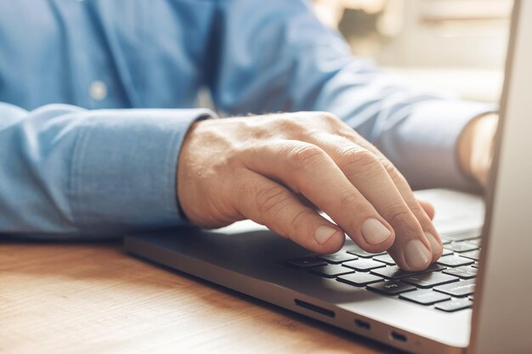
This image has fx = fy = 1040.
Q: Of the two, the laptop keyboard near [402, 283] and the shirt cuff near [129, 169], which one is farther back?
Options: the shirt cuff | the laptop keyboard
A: the shirt cuff
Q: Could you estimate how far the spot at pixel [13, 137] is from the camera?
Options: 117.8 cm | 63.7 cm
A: 63.7 cm
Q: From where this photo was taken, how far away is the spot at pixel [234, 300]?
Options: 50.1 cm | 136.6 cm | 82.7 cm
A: 50.1 cm
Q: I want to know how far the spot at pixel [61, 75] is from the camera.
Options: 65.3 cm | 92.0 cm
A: 92.0 cm
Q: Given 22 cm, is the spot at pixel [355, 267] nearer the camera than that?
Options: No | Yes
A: No
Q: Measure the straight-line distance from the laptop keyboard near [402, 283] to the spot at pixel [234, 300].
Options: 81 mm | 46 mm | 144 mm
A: 81 mm
